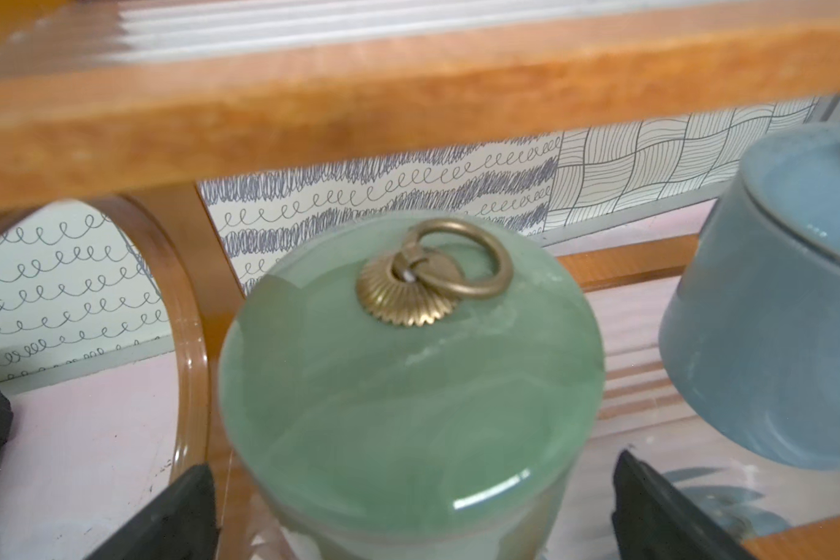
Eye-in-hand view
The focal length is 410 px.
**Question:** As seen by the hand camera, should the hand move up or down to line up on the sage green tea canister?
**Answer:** up

